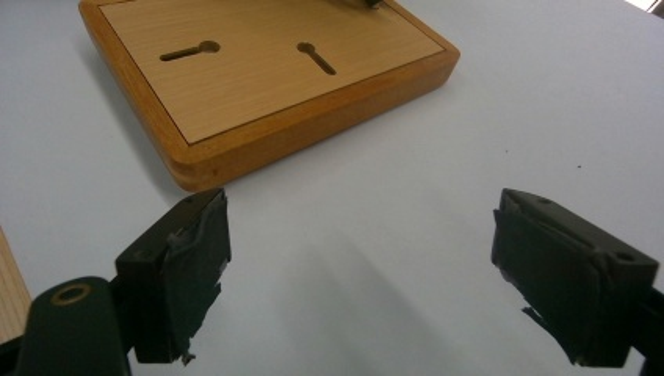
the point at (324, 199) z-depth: 15.6 centimeters
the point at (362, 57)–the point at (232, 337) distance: 14.7 centimeters
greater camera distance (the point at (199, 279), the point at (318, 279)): The point at (318, 279)
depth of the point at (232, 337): 11.9 centimeters
